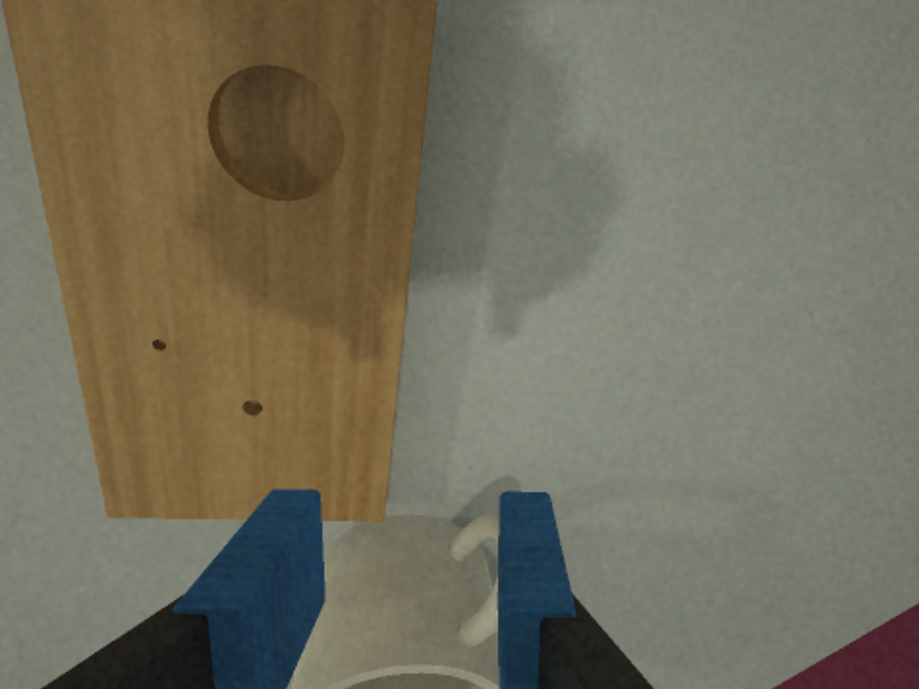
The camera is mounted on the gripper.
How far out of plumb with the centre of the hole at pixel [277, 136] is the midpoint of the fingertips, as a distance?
7.0 centimeters
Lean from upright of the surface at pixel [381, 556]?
2 degrees
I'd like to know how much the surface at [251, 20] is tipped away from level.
0 degrees
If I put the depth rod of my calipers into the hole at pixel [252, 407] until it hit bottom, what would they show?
0.7 centimeters
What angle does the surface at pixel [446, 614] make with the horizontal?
89 degrees
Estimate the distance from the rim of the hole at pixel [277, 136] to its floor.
1.1 centimeters
